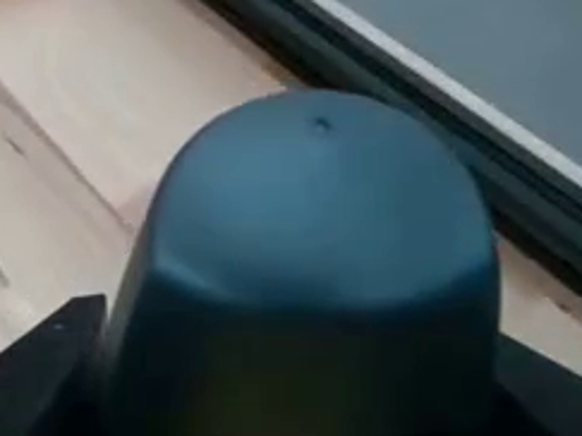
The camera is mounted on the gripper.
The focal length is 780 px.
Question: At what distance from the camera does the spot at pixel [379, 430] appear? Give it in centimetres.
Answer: 6.9 centimetres or so.

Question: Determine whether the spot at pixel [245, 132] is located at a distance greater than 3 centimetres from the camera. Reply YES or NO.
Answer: YES.

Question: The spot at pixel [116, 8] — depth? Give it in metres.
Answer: About 0.340 metres.

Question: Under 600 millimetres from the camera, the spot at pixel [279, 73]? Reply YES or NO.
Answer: YES.

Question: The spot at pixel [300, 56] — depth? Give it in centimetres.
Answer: Estimated at 31.3 centimetres.

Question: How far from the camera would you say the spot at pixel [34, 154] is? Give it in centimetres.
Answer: Close to 28.6 centimetres.

